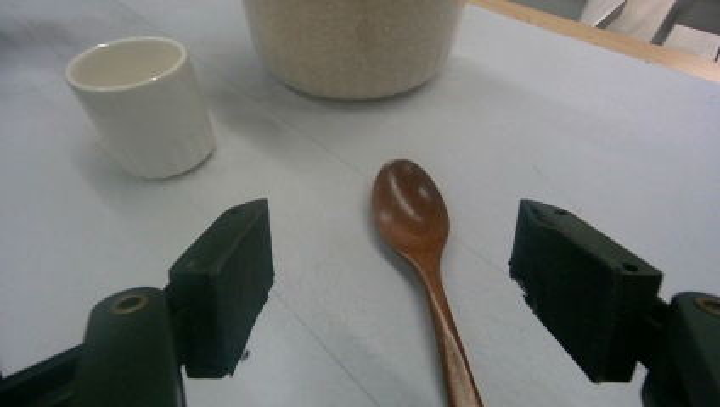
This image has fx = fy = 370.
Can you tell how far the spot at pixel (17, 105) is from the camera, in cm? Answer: The camera is 29.9 centimetres from the spot at pixel (17, 105).
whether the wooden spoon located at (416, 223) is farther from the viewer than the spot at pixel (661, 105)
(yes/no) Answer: no
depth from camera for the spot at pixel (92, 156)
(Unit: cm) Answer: That's 25.7 centimetres.
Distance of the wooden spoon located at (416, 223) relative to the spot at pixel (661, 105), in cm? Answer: About 25.1 centimetres apart.
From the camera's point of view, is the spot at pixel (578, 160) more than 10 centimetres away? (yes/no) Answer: yes
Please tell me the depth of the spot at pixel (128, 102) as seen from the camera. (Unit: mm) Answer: I'd say 192 millimetres.
